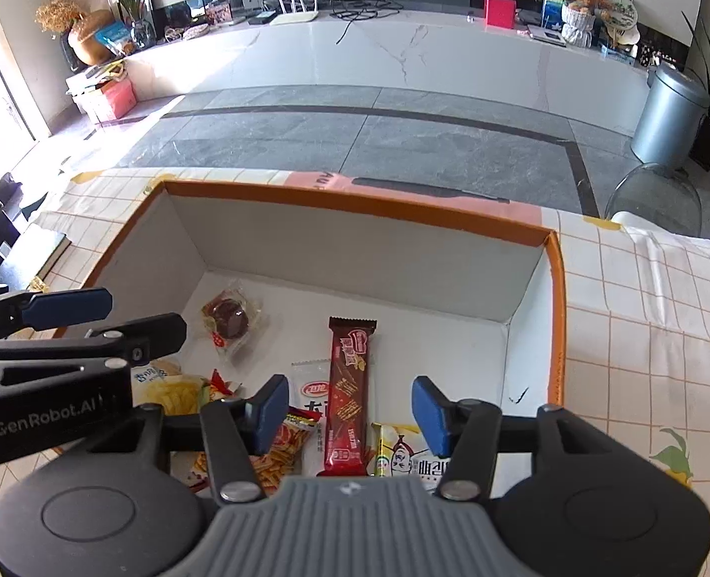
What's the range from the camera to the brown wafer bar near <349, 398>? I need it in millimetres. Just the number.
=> 244
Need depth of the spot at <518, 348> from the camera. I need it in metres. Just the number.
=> 0.241
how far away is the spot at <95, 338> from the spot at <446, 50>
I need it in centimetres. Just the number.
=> 144.8
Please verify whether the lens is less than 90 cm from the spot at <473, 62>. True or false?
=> False
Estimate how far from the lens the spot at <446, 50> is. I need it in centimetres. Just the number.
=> 115.3
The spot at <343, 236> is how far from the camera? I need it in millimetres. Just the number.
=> 252
